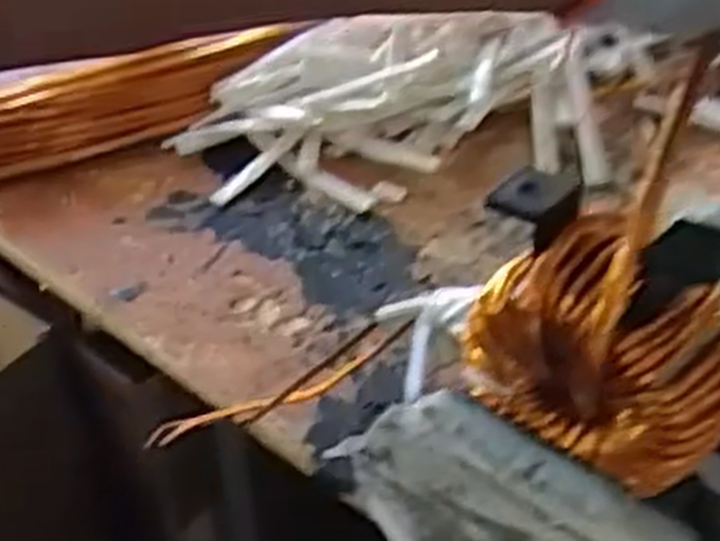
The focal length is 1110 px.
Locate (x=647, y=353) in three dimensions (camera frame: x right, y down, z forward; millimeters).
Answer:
(71, 21, 292)

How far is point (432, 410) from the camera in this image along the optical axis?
0.34 m

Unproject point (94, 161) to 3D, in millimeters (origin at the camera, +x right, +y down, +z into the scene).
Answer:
(-160, -66, 660)

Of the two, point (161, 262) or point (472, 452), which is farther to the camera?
point (161, 262)

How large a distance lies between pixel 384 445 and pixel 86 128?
0.39 metres

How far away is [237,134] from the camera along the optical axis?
664 mm

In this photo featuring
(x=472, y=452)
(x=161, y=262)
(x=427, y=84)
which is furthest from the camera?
(x=427, y=84)

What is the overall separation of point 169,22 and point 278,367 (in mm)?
256

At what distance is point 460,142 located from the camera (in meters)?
0.67

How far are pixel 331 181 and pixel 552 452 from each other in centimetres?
34.0

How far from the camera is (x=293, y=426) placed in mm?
509

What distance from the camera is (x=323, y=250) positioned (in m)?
0.60

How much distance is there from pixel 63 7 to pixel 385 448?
15.7 cm

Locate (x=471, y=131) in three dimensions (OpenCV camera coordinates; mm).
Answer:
(63, -80, 667)

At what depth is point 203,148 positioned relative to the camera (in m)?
0.67

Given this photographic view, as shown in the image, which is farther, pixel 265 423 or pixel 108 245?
pixel 108 245

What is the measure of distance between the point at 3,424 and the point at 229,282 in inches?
13.53

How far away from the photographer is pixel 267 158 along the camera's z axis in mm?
653

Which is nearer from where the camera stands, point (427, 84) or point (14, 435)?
point (427, 84)

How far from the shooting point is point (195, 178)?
65.1cm

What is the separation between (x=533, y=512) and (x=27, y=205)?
42.2 centimetres

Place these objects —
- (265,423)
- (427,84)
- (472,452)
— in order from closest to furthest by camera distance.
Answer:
(472,452) → (265,423) → (427,84)

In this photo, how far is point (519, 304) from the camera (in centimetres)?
31.6
